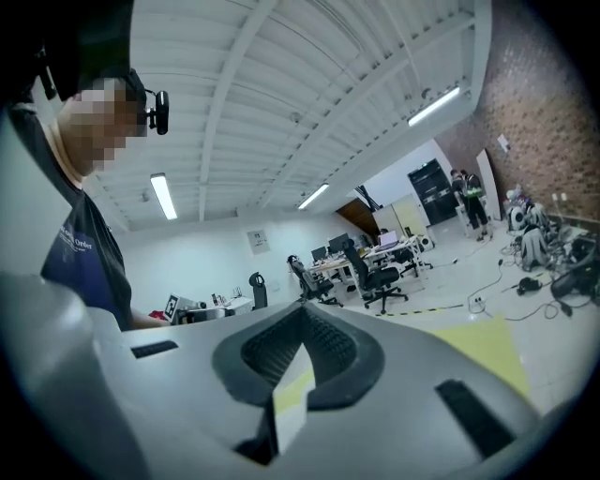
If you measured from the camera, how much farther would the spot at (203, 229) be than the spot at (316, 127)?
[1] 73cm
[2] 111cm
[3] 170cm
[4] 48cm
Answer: [2]
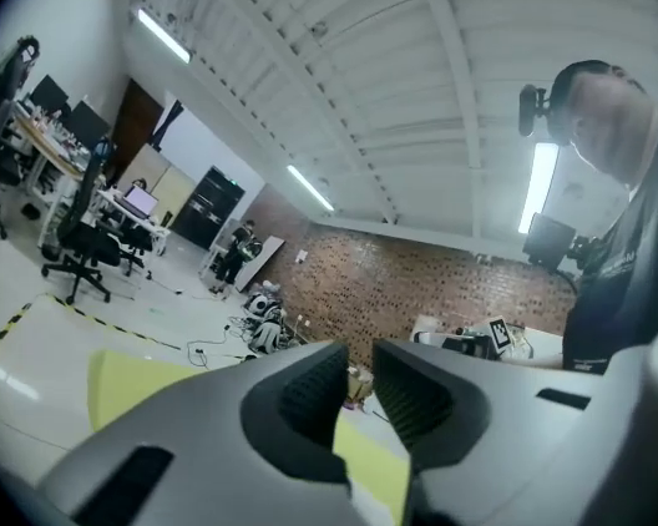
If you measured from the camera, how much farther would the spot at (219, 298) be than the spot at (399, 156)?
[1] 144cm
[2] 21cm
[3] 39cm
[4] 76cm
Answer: [1]
